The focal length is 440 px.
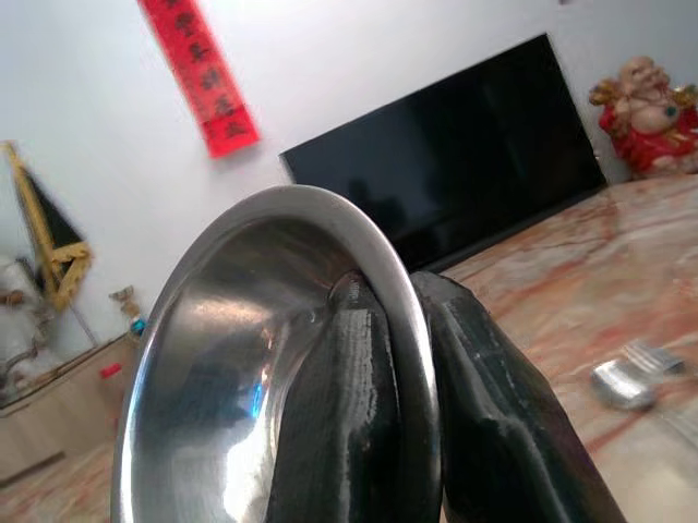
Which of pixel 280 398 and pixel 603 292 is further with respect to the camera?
pixel 603 292

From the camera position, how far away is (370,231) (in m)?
0.089

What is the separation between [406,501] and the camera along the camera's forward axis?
0.064 m

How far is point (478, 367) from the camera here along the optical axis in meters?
0.061

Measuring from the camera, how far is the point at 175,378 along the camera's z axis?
5.76 inches

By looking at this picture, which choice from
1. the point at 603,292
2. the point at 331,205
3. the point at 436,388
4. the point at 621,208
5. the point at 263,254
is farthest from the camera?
the point at 621,208

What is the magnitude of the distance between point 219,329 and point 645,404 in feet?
1.221

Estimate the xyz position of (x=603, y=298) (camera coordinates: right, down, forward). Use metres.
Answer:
(0.333, 0.049, 0.571)

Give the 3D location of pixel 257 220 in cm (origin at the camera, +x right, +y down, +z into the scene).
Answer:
(-2.5, -1.1, 12.4)

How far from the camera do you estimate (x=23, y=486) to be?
3.094 ft

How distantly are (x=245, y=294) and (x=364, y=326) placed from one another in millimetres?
86

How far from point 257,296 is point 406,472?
3.60 inches

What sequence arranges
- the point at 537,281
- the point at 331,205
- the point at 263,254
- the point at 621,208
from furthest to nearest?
the point at 621,208 → the point at 537,281 → the point at 263,254 → the point at 331,205

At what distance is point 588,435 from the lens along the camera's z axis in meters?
0.362

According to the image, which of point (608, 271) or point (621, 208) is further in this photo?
point (621, 208)

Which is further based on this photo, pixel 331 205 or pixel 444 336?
pixel 331 205

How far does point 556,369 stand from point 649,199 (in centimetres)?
63.3

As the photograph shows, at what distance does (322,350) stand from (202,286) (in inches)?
3.55

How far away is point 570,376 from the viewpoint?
17.51 inches

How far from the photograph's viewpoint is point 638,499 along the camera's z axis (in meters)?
0.291

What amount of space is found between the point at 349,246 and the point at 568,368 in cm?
45.0

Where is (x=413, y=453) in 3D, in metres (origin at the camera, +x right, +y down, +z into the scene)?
(0.010, 0.029, 0.065)

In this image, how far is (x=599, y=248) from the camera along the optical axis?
0.755 metres
